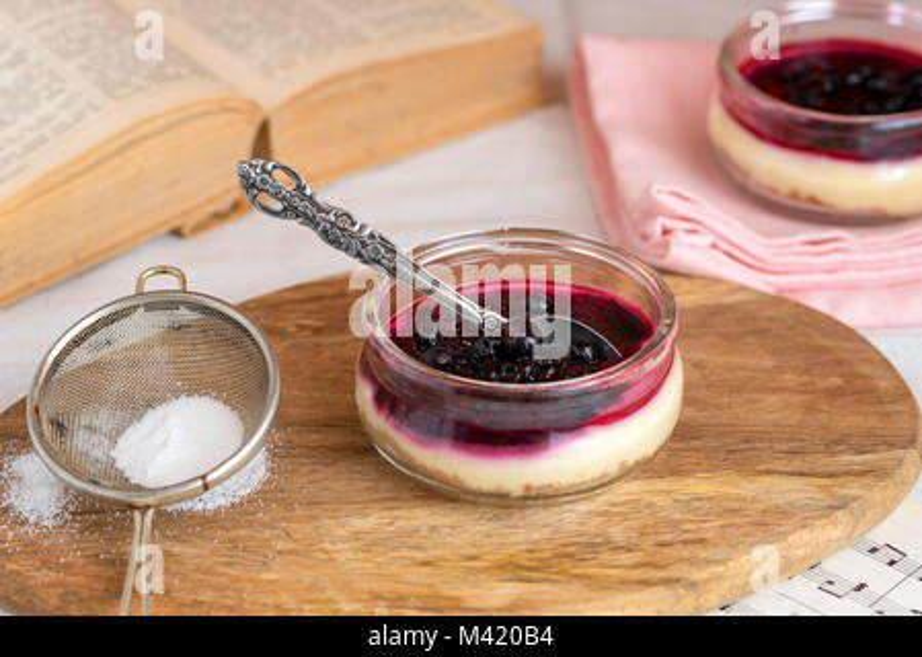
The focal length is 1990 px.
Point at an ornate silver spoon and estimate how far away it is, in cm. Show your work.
Position in the image: (376, 247)
Edge pixels: (237, 173), (615, 358)
Apparent size = sqrt((615 - 237)^2 + (358 - 173)^2) = 421 px
Real size: about 11.9 cm
Distance from the camera = focal length * real size / apparent size = 1990 * 11.9 / 421 = 56.2 cm
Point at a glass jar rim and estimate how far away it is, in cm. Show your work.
Position in the image: (549, 239)
Edge pixels: (364, 313), (672, 304)
Apparent size = sqrt((672 - 364)^2 + (313 - 304)^2) = 308 px
Real size: about 9.2 cm
Distance from the camera = focal length * real size / apparent size = 1990 * 9.2 / 308 = 59.4 cm
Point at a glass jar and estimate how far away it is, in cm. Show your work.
Position in the image: (524, 413)
Edge pixels: (360, 409), (676, 352)
Apparent size = sqrt((676 - 360)^2 + (409 - 352)^2) = 321 px
Real size: about 8.9 cm
Distance from the camera = focal length * real size / apparent size = 1990 * 8.9 / 321 = 55.2 cm
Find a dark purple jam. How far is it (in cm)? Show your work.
Position in the image: (522, 348)
Edge pixels: (405, 352), (654, 327)
Apparent size = sqrt((654 - 405)^2 + (352 - 327)^2) = 250 px
Real size: about 7.0 cm
Distance from the camera = focal length * real size / apparent size = 1990 * 7.0 / 250 = 55.7 cm
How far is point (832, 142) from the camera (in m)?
0.69
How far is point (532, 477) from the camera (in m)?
0.55
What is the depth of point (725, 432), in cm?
59.3
